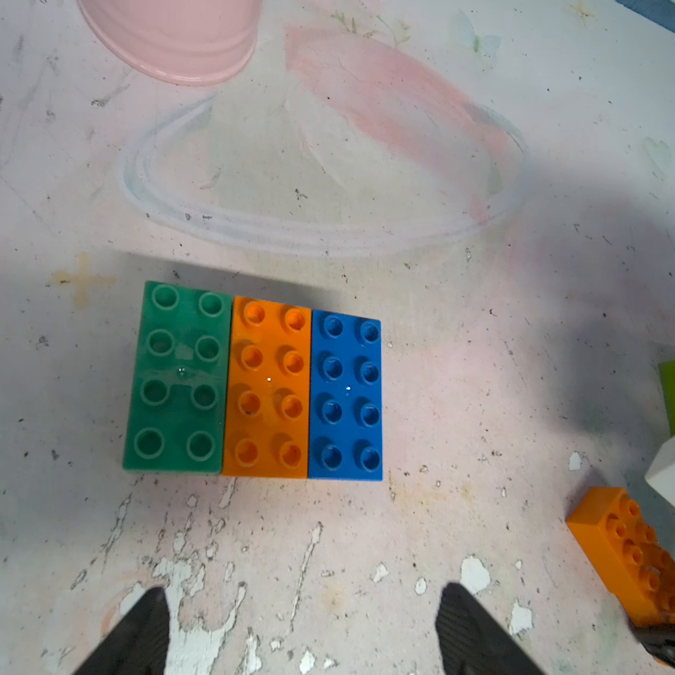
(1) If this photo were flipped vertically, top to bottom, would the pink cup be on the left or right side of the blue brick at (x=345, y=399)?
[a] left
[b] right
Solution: a
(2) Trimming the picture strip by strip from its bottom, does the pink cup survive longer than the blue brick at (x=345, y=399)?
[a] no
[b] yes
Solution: b
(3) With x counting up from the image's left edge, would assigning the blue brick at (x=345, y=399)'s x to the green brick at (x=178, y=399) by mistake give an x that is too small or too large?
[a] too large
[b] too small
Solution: a
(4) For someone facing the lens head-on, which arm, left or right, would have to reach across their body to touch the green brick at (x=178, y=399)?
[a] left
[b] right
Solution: a
